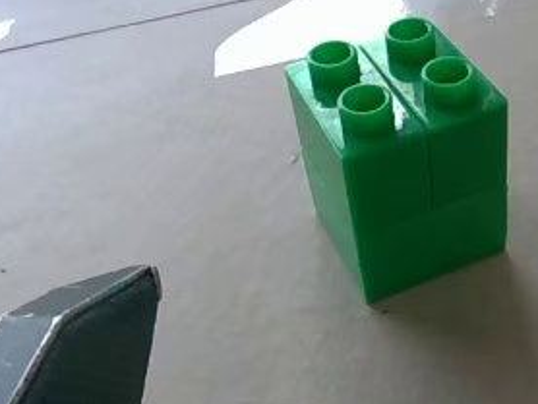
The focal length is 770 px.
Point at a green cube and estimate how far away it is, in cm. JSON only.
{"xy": [403, 126], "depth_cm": 13.3}
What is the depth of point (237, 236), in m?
0.17
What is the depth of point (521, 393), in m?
0.13
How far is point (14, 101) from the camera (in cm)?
22.2
